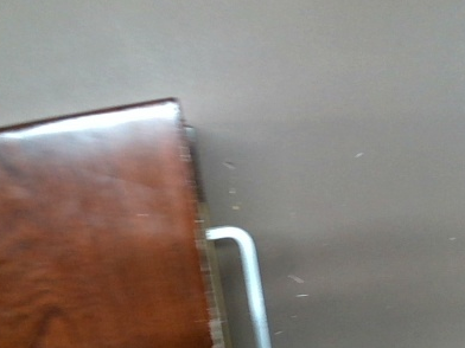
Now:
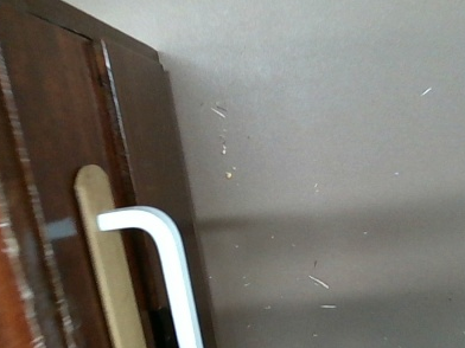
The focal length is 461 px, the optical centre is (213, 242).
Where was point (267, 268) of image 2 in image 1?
[261, 270]
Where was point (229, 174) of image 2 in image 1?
[236, 207]
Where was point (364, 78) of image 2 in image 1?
[321, 145]
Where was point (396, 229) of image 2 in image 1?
[343, 240]
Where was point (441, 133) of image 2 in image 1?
[368, 179]
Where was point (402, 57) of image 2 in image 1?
[343, 133]
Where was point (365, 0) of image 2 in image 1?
[321, 98]
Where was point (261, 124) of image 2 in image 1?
[257, 174]
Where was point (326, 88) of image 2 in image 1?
[298, 151]
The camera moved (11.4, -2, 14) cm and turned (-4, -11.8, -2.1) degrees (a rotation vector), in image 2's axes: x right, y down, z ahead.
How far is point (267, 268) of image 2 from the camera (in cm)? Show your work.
Match in image 1: (261, 270)
Lens distortion: small
With the camera's turn undone = (261, 270) rotated by (4, 11.8, 2.1) degrees = (360, 242)
Parallax in x = 360 − 267 = 93 px
Pixels from centre = 360 − 213 = 147 px
Depth = (focal length × move right − pixels from centre × move ahead) ÷ parallax = (461 × 11.4 − 147 × 14) ÷ 93 = (5255.4 − 2058) ÷ 93 = 3197.4 ÷ 93 = 34.4 cm
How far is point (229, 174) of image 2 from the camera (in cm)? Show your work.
Match in image 1: (236, 207)
Lens distortion: small
With the camera's turn undone = (236, 207) rotated by (4, 11.8, 2.1) degrees = (336, 175)
Parallax in x = 336 − 229 = 107 px
Pixels from centre = 336 − 213 = 123 px
Depth = (focal length × move right − pixels from centre × move ahead) ÷ parallax = (461 × 11.4 − 123 × 14) ÷ 107 = (5255.4 − 1722) ÷ 107 = 3533.4 ÷ 107 = 33.0 cm
